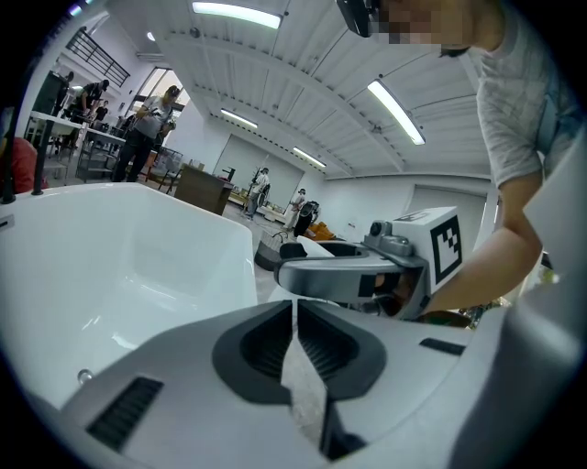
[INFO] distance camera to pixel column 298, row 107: 240 cm
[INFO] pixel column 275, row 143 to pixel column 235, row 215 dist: 310 cm
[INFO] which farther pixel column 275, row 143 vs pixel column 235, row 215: pixel column 275, row 143
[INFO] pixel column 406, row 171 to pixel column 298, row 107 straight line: 278 cm
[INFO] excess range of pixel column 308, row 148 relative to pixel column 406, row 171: 161 cm
